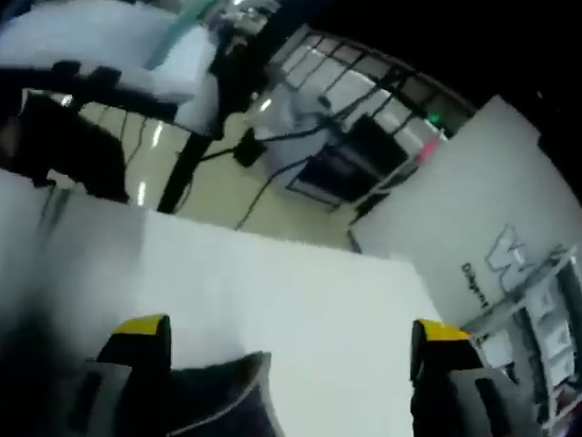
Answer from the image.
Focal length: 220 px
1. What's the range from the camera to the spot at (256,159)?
about 205 centimeters
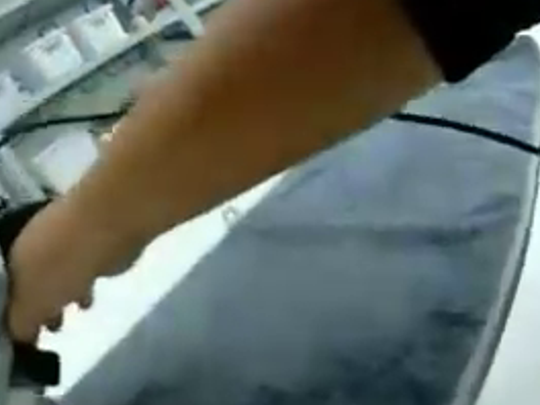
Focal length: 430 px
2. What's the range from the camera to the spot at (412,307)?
about 26 centimeters
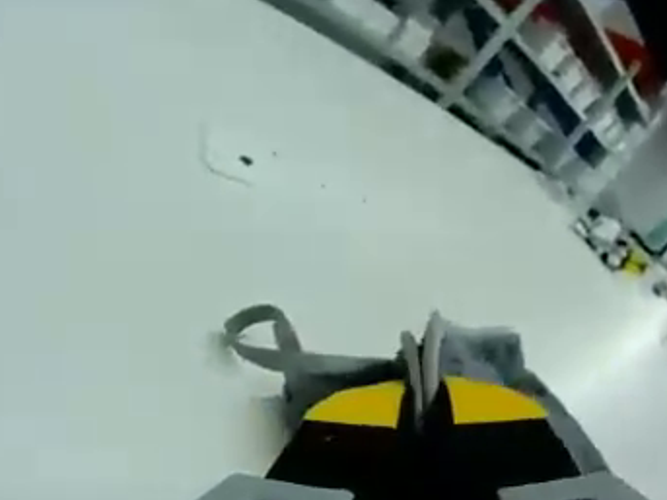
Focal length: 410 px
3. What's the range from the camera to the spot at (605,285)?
about 71 centimeters
